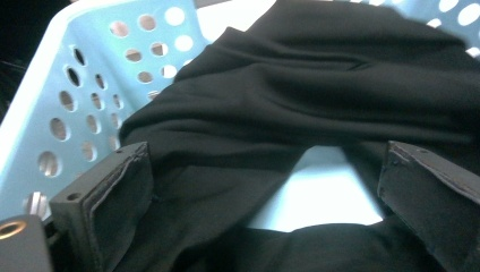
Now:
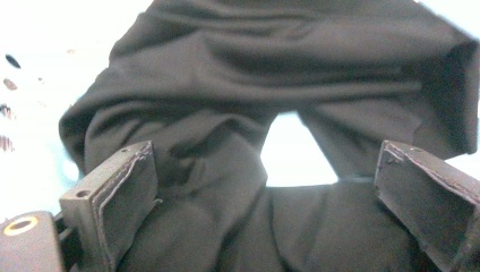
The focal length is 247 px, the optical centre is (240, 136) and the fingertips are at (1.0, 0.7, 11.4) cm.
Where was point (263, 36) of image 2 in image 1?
[317, 71]
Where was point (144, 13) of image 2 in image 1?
[211, 45]
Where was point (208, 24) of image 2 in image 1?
[267, 60]
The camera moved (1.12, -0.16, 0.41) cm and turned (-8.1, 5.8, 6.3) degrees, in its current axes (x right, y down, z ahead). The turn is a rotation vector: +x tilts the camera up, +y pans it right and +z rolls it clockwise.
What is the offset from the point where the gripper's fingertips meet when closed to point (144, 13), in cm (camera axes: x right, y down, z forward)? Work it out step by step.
Same point in image 1: (211, 45)
Lens distortion: small
Corrected for the turn = (211, 45) rotated by (8.1, -5.8, -6.3) degrees = (170, 6)
Shift in x = 170 - 144 = 26 px
Pixels from centre = 170 - 240 = -70 px
Depth = (focal length * move right - pixels from centre * move ahead) / shift = (247 * 1.12 - (-70) * 0.41) / 26 = (276.64 - (-28.7)) / 26 = 305.34 / 26 = 11.7 cm
Right of the camera = (x - centre x) * depth / focal length = (144 - 240) * 11.7 / 247 = -4.5 cm
Down from the camera = (y - centre y) * depth / focal length = (13 - 136) * 11.7 / 247 = -5.8 cm
From the fingertips = (right, down, depth) - fingertips = (-4.5, -5.8, 11.7) - (1.0, 0.7, 11.4) = (-5.5, -6.5, 0.3) cm
Between the fingers? no
